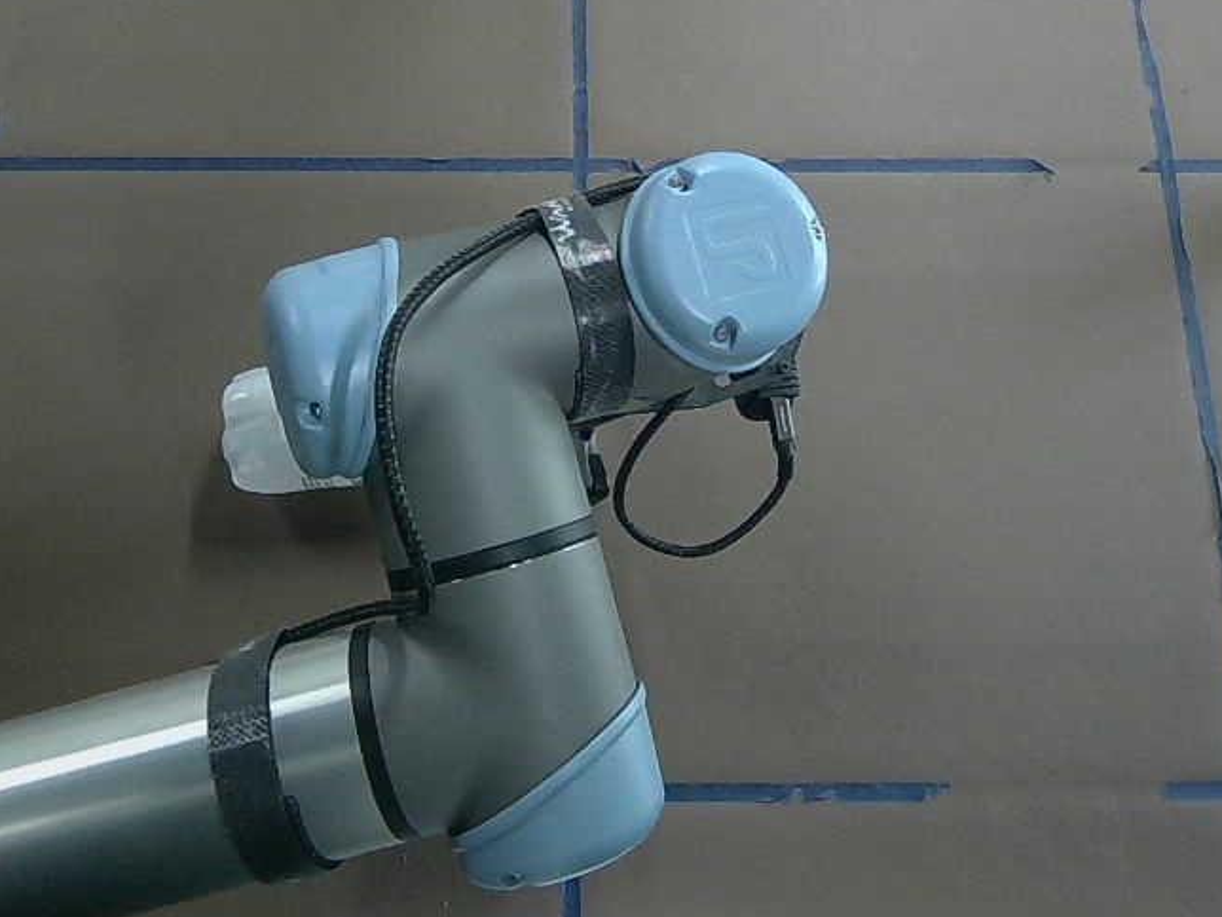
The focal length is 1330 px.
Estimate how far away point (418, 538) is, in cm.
44.0
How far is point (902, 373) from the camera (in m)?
0.85
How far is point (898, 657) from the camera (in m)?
0.79
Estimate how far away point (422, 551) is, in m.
0.44
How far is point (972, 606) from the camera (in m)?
0.80
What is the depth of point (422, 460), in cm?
43.9
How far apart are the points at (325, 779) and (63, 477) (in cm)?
46.5
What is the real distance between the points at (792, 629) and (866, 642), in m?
0.04
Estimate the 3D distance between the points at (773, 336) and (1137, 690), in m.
0.46
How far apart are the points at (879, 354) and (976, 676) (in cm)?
20.6
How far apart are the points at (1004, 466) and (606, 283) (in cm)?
45.2
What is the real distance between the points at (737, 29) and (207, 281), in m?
0.40
